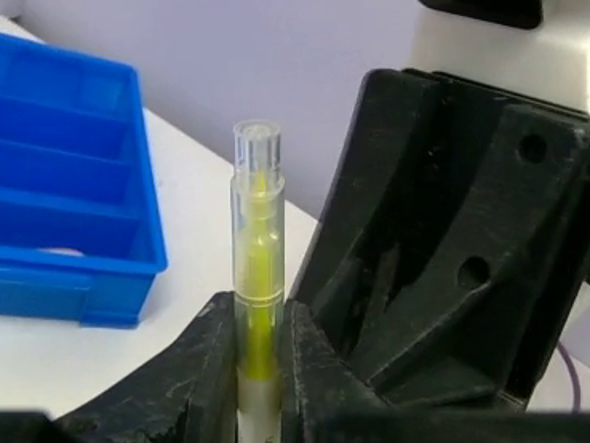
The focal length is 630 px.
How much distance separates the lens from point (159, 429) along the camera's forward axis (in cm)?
7.2

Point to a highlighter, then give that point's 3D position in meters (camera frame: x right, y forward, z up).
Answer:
(258,319), at (-0.007, 0.123, -0.019)

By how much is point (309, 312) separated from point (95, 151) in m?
0.639

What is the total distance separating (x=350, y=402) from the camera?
0.277 ft

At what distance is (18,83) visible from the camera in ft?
2.393

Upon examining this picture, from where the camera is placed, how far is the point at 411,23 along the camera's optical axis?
73.2cm

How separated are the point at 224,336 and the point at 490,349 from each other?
9.1 centimetres

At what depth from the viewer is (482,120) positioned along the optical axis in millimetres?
176

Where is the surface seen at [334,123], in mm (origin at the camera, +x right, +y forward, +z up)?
(51, 820, 126)

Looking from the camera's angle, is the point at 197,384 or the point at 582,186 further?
the point at 582,186

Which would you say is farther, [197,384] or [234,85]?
[234,85]

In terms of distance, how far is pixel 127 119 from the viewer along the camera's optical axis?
2.360 feet

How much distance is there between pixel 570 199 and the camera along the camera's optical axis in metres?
0.159

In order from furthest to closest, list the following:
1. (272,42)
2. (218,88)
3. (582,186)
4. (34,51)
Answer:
(218,88) > (272,42) > (34,51) > (582,186)

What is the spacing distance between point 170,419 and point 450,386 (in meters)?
0.112

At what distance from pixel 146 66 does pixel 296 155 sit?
0.825 feet

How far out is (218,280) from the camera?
2.216ft

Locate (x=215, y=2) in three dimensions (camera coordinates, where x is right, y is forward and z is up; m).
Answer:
(-0.103, 0.813, 0.281)
